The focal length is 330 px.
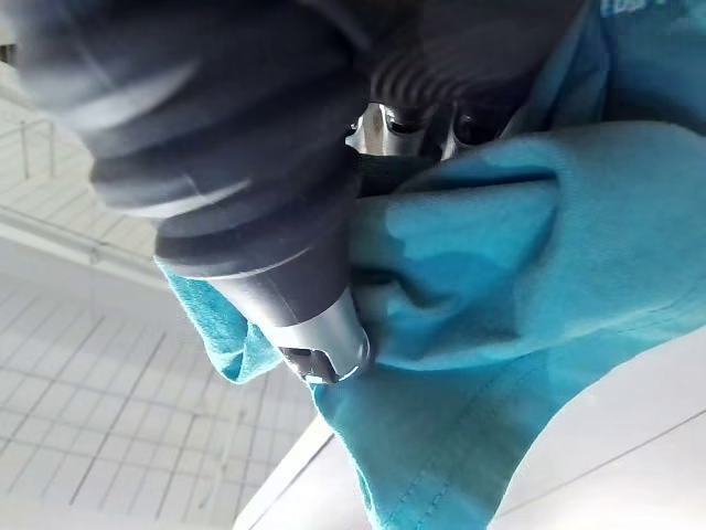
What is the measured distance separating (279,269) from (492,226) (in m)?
0.058

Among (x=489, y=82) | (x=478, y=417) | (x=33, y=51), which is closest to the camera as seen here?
(x=33, y=51)

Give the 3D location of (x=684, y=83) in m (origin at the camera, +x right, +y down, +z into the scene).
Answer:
(0.107, -0.061, 0.101)

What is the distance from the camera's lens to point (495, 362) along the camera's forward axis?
116 millimetres

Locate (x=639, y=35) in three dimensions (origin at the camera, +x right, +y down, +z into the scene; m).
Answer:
(0.091, -0.074, 0.099)

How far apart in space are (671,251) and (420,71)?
92mm

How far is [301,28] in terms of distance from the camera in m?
0.054

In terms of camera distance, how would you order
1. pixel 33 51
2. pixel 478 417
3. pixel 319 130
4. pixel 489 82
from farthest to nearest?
pixel 478 417 → pixel 489 82 → pixel 319 130 → pixel 33 51

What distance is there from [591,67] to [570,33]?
0.100 feet

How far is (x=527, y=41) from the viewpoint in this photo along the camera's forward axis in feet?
0.268

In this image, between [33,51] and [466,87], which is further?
[466,87]

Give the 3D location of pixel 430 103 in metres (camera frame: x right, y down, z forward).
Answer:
(0.023, -0.045, 0.087)

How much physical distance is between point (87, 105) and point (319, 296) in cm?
4.8

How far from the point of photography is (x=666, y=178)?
0.306 feet

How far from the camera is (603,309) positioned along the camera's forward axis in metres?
0.102

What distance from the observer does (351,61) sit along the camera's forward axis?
6.7 centimetres

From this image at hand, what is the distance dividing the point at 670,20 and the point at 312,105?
97 millimetres

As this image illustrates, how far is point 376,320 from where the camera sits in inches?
3.30

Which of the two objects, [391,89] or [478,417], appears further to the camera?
[478,417]

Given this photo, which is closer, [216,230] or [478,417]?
[216,230]

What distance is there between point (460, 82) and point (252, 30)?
5.7 cm

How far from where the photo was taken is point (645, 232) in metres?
0.097

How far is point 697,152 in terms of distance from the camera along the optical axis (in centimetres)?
9.0
